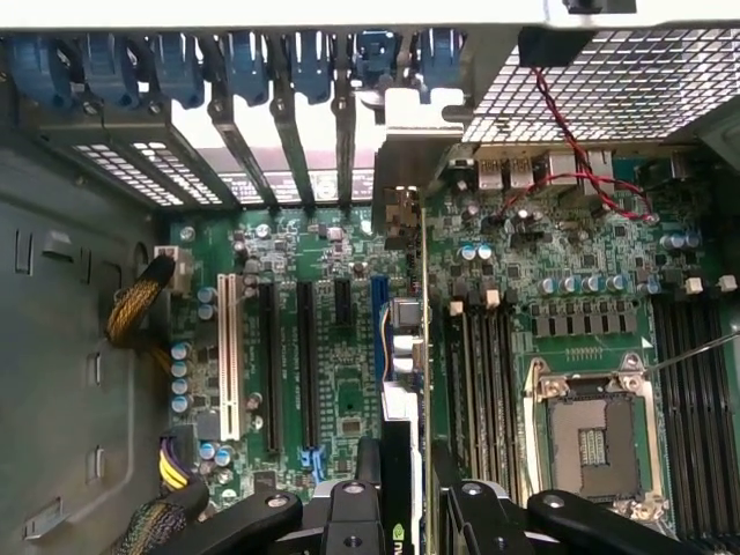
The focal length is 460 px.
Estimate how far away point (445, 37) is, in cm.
13.8
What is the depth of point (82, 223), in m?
0.184
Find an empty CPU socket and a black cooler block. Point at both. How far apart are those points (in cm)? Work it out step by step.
Empty CPU socket: pixel (591, 434), depth ≈ 25.4 cm
Black cooler block: pixel (397, 444), depth ≈ 12.0 cm
Offset in the image plane ≈ 12.5 cm
Depth offset = 25.4 - 12.0 = 13.4 cm
Total distance = √(offset in the image plane² + depth offset²) = √(12.5² + 13.4²) = 18.3 cm
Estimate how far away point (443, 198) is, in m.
0.265
